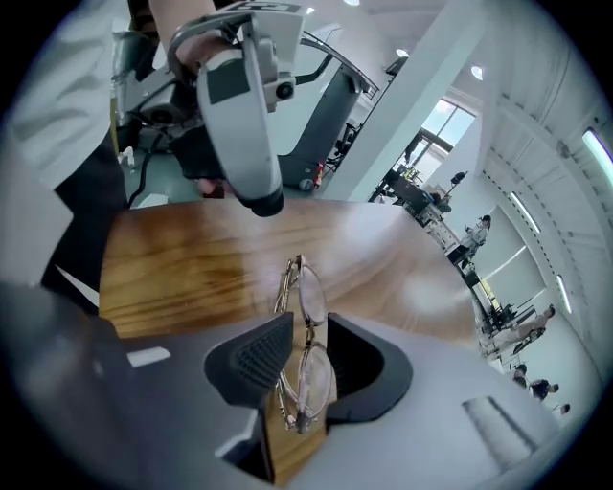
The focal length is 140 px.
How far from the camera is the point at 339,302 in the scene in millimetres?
164

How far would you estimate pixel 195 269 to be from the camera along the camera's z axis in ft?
0.393

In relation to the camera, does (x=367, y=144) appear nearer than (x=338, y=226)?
No

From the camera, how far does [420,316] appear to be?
209mm

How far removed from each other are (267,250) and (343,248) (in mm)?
124

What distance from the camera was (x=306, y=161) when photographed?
104.1 centimetres

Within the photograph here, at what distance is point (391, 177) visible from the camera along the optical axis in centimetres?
120.2

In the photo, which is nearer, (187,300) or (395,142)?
(187,300)

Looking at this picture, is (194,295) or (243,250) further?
(243,250)

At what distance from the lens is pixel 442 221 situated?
83.64 inches

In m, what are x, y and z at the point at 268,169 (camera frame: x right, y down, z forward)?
(-0.020, -0.037, 0.068)

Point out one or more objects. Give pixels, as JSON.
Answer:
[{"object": "glasses", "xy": [307, 299]}]

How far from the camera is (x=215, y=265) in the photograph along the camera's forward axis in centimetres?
13.2

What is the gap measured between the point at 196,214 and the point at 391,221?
1.668 feet

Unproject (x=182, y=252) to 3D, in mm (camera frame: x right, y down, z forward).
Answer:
(-130, 10, 122)

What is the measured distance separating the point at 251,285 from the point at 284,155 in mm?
1064

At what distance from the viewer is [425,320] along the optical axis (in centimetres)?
20.7

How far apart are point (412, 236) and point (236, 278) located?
1.823ft
